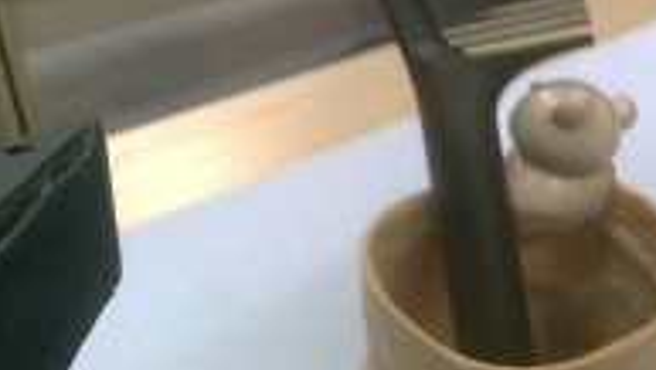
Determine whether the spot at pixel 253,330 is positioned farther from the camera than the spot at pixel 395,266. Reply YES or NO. YES.
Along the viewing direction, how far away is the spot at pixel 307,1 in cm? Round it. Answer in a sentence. The range from the camera to the spot at pixel 307,1 is 208 centimeters.
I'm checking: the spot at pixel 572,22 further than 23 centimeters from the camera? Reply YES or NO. NO.
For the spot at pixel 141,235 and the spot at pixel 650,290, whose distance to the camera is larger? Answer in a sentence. Of the spot at pixel 141,235 and the spot at pixel 650,290, the more remote from the camera is the spot at pixel 141,235.
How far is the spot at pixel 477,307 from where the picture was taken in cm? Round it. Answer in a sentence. The z-distance from the camera to the spot at pixel 477,307 is 16 centimeters.
